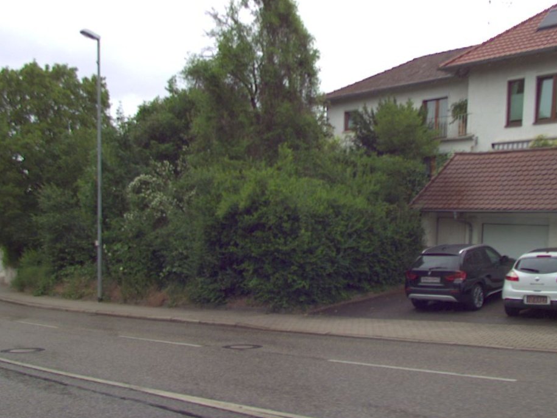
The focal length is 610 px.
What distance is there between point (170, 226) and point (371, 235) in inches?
297

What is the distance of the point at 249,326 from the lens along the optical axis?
15.0 metres

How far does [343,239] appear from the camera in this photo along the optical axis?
1746 cm

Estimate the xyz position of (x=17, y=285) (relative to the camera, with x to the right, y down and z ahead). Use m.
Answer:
(-14.56, 4.17, 33.58)

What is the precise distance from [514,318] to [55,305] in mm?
17198

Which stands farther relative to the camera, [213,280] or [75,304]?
[75,304]

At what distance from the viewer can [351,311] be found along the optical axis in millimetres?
16370

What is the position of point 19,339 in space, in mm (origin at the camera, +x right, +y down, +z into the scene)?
(-5477, 2669, 12594)

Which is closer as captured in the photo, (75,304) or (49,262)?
(75,304)

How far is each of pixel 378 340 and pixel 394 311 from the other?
12.8ft

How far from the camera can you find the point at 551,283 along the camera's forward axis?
42.0 feet

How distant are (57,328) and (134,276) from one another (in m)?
7.61

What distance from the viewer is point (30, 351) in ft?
34.7

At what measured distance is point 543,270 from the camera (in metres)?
12.9

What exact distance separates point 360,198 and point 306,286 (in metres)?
3.09

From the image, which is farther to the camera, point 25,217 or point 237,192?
point 25,217

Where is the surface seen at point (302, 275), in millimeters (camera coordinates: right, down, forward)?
(655, 1830, 17007)

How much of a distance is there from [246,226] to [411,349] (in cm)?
817

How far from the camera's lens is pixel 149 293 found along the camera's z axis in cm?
2214

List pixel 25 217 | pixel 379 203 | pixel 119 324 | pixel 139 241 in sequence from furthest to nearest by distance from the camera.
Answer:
pixel 25 217
pixel 139 241
pixel 379 203
pixel 119 324

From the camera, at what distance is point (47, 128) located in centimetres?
3658

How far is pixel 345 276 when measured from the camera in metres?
18.1

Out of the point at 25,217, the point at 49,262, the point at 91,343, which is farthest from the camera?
the point at 25,217
